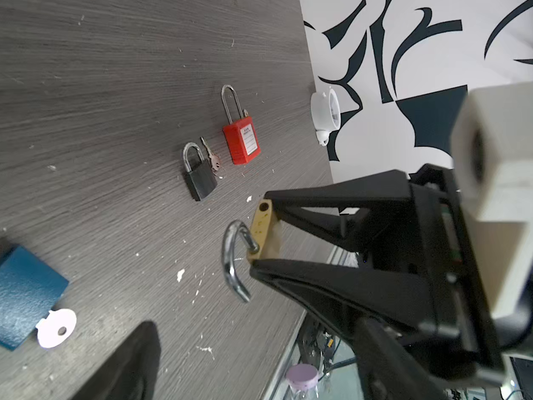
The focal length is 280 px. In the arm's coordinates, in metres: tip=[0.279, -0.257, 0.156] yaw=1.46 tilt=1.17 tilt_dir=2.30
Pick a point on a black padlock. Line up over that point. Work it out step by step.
Black padlock: pixel (200, 178)
Going straight down, the gripper lands at: (52, 311)
Error right in the picture ≈ 0.109 m
Error up in the picture ≈ 0.099 m
Picture right, in the arm's axes = (cos(yaw), sin(yaw)) = (cos(1.46), sin(1.46)) = (0.111, 0.994)
Picture up, in the arm's axes = (-sin(yaw), cos(yaw)) = (-0.994, 0.111)
Move = error right × picture right + error up × picture up = 0.109 × (0.111, 0.994) + 0.099 × (-0.994, 0.111) = (-0.086, 0.119) m
Target = tip + move = (0.279, -0.257) + (-0.086, 0.119) = (0.193, -0.138) m
Length of the move = √((-0.086)² + 0.119²) = 0.147 m
Lined up to begin with (within 0.02 m)? 0.147 ≥ 0.02, so no
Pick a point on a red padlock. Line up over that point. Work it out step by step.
Red padlock: pixel (240, 134)
Going straight down, the gripper lands at: (52, 311)
Error right in the picture ≈ 0.159 m
Error up in the picture ≈ 0.159 m
Picture right, in the arm's axes = (cos(yaw), sin(yaw)) = (cos(1.46), sin(1.46)) = (0.111, 0.994)
Picture up, in the arm's axes = (-sin(yaw), cos(yaw)) = (-0.994, 0.111)
Move = error right × picture right + error up × picture up = 0.159 × (0.111, 0.994) + 0.159 × (-0.994, 0.111) = (-0.140, 0.176) m
Target = tip + move = (0.279, -0.257) + (-0.140, 0.176) = (0.139, -0.081) m
Length of the move = √((-0.140)² + 0.176²) = 0.225 m
Lined up to begin with (within 0.02 m)? 0.225 ≥ 0.02, so no
